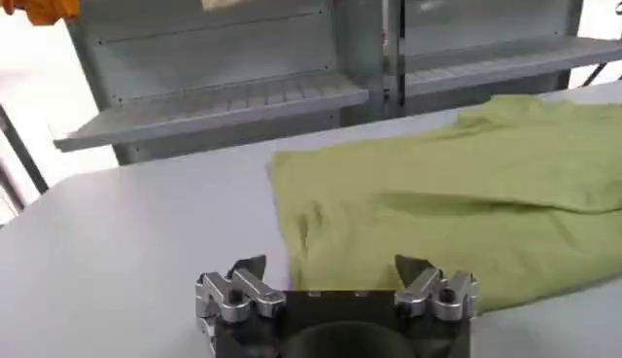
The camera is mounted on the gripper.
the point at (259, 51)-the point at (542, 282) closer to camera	point at (542, 282)
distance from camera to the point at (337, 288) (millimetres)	214
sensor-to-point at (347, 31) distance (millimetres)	1074
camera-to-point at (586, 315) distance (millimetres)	179
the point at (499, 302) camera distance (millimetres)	191
